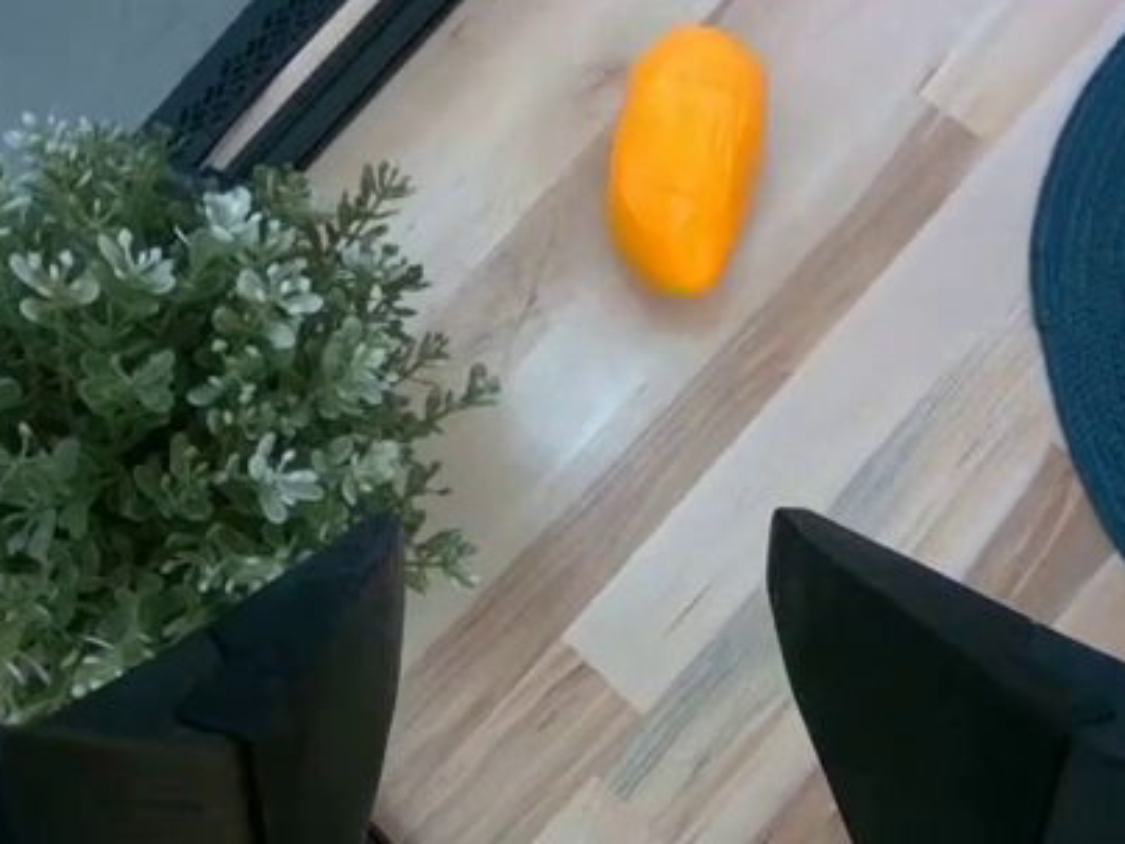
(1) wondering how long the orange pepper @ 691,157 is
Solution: 0.112 meters
